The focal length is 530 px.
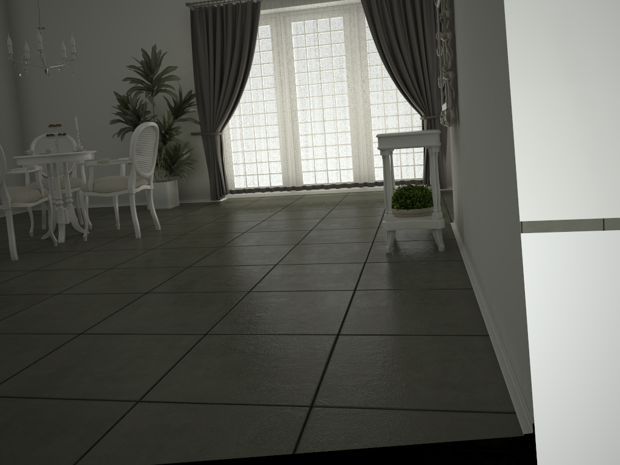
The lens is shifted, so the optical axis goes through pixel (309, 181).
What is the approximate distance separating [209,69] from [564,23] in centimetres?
434

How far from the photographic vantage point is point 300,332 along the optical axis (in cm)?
228

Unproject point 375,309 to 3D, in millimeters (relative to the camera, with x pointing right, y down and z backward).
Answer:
(307, 598, -2501)

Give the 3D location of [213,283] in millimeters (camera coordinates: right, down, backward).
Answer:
(-574, 601, -3178)

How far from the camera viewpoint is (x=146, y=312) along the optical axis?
8.92ft

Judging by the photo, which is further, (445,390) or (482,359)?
(482,359)

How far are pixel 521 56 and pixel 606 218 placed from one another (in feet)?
4.80

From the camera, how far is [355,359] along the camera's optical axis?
1969 millimetres

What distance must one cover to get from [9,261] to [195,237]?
147cm

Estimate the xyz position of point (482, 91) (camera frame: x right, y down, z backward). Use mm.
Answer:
(691, -364, -2143)

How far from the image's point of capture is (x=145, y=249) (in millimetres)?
4350

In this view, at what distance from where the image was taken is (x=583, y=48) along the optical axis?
4.16 metres

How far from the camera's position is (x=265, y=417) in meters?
1.61

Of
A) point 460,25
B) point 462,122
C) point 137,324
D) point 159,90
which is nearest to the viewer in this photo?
point 137,324

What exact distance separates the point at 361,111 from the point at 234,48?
1.84m

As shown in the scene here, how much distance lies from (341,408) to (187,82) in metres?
6.33

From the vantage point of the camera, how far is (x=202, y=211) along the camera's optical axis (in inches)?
256

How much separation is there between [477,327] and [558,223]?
2.52m

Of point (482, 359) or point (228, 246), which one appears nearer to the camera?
point (482, 359)

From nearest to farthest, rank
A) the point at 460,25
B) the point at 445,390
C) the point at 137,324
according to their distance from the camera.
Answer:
the point at 445,390, the point at 137,324, the point at 460,25

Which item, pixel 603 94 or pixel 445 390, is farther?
pixel 603 94

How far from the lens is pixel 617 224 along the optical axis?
167 inches

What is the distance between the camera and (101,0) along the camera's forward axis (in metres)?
7.47
